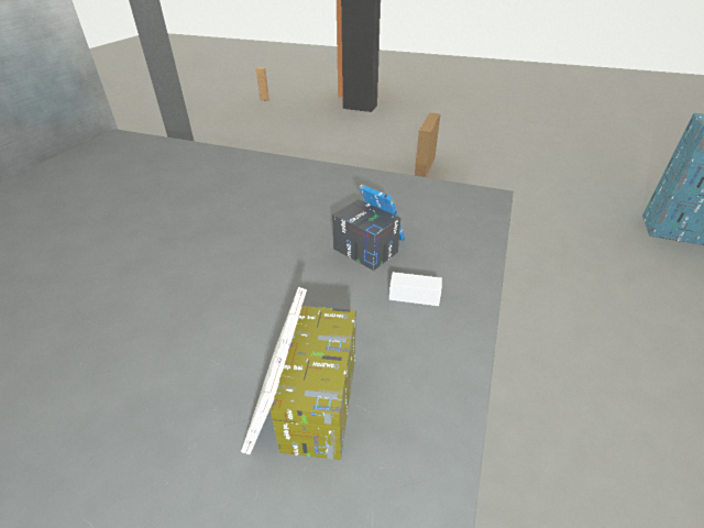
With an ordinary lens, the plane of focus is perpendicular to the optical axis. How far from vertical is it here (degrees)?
39
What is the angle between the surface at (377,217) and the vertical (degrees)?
90
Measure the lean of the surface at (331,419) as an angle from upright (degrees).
1
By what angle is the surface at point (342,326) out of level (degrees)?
0
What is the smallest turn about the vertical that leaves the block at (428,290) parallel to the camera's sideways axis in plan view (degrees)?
11
